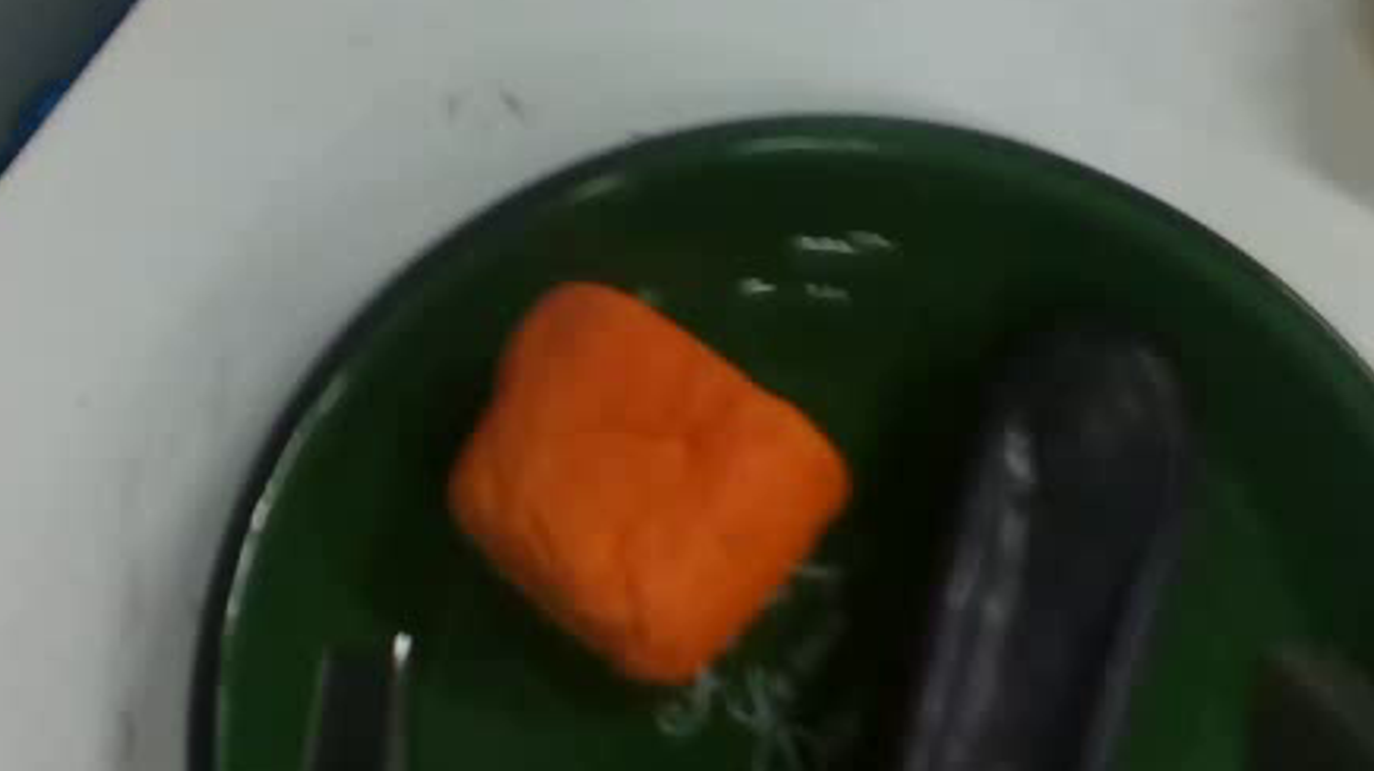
Could you tell me whether the orange block would fit into a gap 0.036 m wide?

nope

please estimate depth for the orange block

0.305 m

camera to the green plate distance pls

0.362 m

